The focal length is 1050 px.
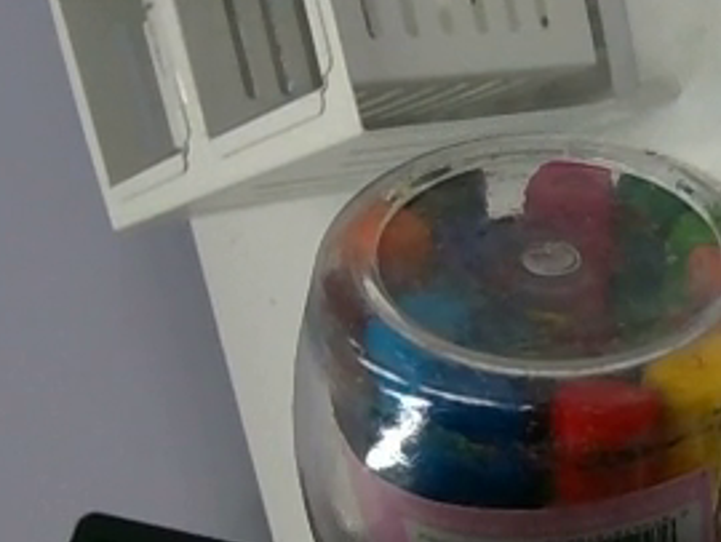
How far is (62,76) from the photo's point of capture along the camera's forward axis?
718 mm

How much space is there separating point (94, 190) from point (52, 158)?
0.03 metres

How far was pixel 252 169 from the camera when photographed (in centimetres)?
33.8

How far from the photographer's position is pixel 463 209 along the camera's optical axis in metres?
0.10

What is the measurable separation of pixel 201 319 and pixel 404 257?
66.4cm

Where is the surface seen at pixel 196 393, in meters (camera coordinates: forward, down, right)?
(0.741, 0.085, -0.109)

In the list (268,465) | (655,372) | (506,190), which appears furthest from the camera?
(268,465)

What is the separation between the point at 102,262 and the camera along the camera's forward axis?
718 mm

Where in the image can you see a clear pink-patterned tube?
(540, 420)

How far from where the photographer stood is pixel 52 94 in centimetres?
71.2

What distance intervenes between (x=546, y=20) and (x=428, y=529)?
275 millimetres

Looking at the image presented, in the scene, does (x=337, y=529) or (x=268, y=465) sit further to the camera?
(x=268, y=465)

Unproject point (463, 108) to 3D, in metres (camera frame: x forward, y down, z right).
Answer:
(0.308, -0.046, 0.030)

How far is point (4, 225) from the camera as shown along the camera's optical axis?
69.0cm

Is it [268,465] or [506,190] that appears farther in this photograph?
[268,465]

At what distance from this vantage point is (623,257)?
0.09 metres

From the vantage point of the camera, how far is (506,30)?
32.5cm

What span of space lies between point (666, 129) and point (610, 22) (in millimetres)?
40
